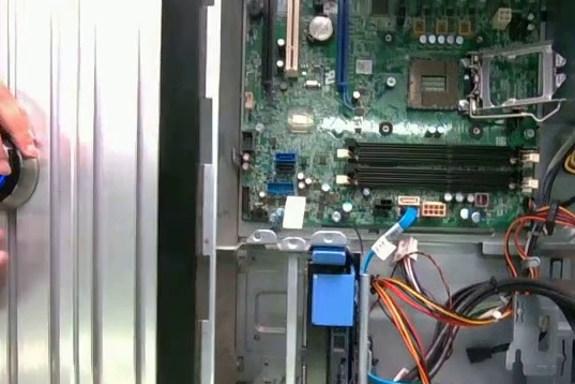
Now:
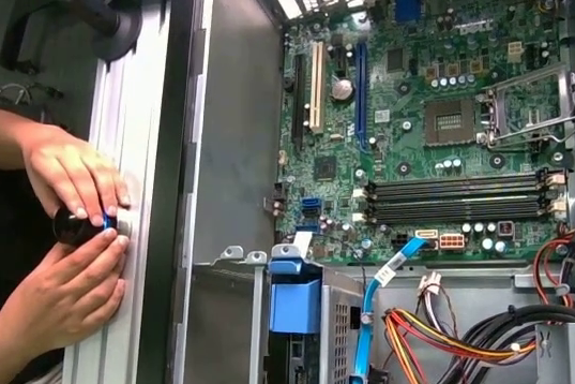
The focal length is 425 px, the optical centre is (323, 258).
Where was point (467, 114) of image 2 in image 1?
[452, 78]
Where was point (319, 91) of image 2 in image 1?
[296, 27]
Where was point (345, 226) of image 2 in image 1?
[324, 187]
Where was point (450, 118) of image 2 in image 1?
[435, 80]
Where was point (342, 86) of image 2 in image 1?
[320, 24]
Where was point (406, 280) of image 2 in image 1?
hidden
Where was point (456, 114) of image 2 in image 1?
[441, 76]
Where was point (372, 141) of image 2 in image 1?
[356, 95]
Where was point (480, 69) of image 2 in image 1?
[468, 31]
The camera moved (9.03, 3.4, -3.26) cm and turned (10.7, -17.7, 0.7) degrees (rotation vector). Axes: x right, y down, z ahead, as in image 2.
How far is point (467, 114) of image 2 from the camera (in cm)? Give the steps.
Match in image 1: (452, 78)
Lens distortion: small
Without the rotation = (452, 78) rotated by (-10.7, 17.7, -0.7) degrees = (599, 144)
Disparity in x = 599 - 467 = 132 px
Pixels from centre = 599 - 323 = 276 px
Depth = (focal length * move right - pixels from centre * move ahead) / disparity = (425 * 9.03 - 276 * (-3.26)) / 132 = (3837.75 - (-899.76)) / 132 = 4737.51 / 132 = 35.9 cm
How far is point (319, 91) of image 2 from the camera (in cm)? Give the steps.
Match in image 1: (296, 27)
Lens distortion: small
Without the rotation = (296, 27) rotated by (-10.7, 17.7, -0.7) degrees = (424, 117)
Disparity in x = 424 - 319 = 105 px
Pixels from centre = 424 - 323 = 101 px
Depth = (focal length * move right - pixels from centre * move ahead) / disparity = (425 * 9.03 - 101 * (-3.26)) / 105 = (3837.75 - (-329.26)) / 105 = 4167.01 / 105 = 39.7 cm
